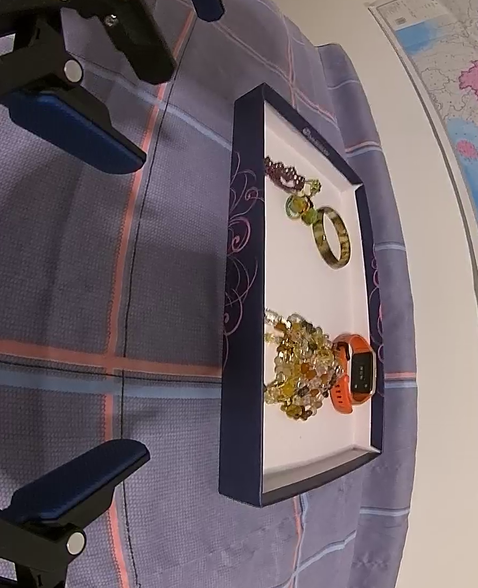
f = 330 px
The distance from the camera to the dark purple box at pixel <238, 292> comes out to 191 millimeters.
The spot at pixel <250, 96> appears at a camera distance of 236 millimeters.
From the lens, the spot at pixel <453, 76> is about 373 millimeters away.
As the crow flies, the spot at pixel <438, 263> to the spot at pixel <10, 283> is 433 millimeters.
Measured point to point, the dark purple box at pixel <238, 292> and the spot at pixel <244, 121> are 140 millimeters apart.
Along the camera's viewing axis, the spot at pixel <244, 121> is 232 millimeters out.
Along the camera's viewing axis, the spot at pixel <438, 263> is 368 millimeters out.
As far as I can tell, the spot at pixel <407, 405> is 336 millimeters from the camera.
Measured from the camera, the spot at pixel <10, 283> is 109 millimeters away.
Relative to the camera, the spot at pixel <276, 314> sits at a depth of 232 millimeters.
